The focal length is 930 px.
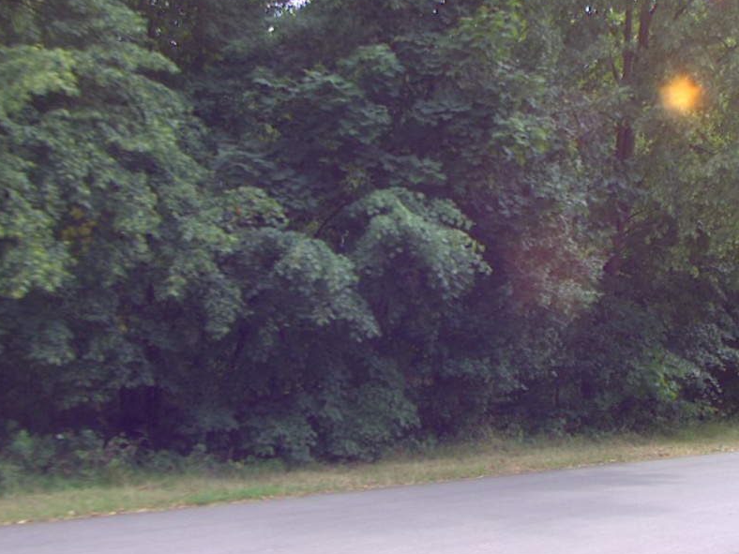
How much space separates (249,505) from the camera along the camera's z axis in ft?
26.7

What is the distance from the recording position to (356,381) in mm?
13378

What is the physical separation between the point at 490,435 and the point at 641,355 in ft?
16.7

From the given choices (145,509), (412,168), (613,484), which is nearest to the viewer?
(145,509)

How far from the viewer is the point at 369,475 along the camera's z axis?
1029 centimetres

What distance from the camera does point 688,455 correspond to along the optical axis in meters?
13.6

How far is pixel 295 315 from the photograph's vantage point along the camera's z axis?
39.2 feet

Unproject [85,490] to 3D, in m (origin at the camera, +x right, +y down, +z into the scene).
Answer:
(-2.67, 1.94, 8.50)

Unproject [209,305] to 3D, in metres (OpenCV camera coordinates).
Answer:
(-1.80, 0.31, 10.39)

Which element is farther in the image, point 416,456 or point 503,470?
point 416,456

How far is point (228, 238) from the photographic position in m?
10.9

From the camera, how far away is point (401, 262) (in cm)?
1155

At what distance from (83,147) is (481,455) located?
20.7 feet

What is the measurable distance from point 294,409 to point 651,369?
31.5ft

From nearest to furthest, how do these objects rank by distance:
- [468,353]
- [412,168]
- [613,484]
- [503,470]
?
1. [613,484]
2. [503,470]
3. [412,168]
4. [468,353]

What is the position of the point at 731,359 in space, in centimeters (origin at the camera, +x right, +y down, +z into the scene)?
(772, 173, 2044)

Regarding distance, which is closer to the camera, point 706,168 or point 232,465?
point 232,465

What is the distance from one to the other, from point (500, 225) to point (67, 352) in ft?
19.5

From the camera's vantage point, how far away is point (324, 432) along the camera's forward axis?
12330mm

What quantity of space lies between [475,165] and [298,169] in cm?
225

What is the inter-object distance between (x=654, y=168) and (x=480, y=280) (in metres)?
4.32

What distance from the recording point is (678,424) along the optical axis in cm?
1784

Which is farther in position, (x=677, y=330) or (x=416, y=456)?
(x=677, y=330)
